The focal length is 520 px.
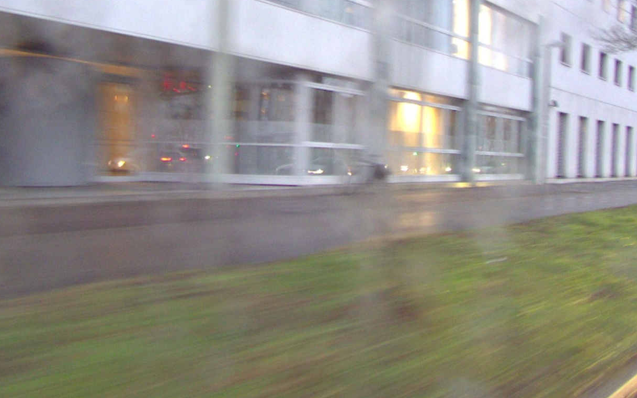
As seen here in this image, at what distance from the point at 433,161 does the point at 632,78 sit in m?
20.7

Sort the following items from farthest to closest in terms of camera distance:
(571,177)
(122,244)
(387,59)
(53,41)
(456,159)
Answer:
(571,177) > (456,159) > (387,59) > (53,41) > (122,244)

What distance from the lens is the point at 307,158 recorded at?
42.4ft

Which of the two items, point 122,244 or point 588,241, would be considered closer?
point 122,244

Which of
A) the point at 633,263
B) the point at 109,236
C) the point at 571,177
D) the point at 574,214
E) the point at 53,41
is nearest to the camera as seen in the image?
the point at 109,236

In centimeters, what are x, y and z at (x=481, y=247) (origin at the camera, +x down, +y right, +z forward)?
(56, 199, 664)

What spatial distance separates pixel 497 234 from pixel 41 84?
8.68 metres

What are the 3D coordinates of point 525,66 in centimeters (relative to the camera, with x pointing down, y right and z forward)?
(-513, 820, 2124)

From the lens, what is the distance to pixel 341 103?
15.5 meters

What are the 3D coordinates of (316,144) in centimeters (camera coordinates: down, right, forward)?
(-133, -8, 1310)

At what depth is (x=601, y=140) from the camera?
28968mm

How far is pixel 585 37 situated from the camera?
25.9 meters

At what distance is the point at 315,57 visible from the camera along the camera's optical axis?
41.5 ft

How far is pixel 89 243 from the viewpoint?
5249 millimetres

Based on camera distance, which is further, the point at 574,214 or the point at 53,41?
the point at 574,214

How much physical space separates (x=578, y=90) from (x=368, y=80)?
15.5 meters

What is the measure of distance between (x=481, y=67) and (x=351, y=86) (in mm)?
5738

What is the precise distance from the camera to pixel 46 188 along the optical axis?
952cm

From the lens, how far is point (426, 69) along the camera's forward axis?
53.5 feet

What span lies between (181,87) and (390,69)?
7.72m

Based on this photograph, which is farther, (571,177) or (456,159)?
(571,177)

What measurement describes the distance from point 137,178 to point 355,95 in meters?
6.57

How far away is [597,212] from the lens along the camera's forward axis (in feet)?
35.1
